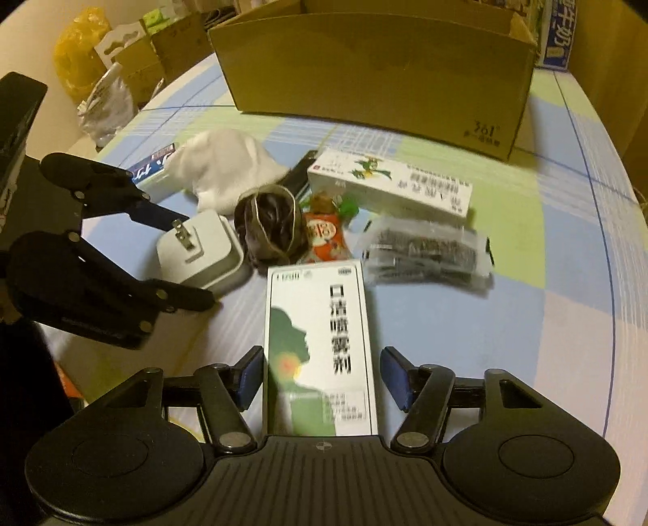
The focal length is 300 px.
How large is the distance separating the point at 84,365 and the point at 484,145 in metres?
0.428

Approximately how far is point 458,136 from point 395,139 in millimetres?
65

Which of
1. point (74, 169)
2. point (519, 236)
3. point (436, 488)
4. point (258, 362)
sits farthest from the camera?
point (519, 236)

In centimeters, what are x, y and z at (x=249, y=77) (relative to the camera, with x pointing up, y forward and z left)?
(23.8, 29.2, 8.7)

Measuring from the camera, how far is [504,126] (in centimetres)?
21.7

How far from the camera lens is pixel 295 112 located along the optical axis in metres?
0.319

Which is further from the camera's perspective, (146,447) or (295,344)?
(295,344)

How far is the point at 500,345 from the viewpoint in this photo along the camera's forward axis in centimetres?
16.9

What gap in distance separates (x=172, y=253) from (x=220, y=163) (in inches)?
3.47

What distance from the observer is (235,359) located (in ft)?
0.618

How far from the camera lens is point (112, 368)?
196 millimetres

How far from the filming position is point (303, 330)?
0.483 feet

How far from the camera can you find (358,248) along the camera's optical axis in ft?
0.722

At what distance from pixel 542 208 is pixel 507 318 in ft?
0.409

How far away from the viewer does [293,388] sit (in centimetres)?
12.7

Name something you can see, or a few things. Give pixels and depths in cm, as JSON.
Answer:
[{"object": "big carton", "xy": [377, 65], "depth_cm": 22.4}, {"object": "green-and-white box", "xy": [320, 348], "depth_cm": 13.6}]

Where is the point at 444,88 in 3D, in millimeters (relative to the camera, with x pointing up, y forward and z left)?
(171, 217, -108)

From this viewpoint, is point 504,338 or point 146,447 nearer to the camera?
point 146,447
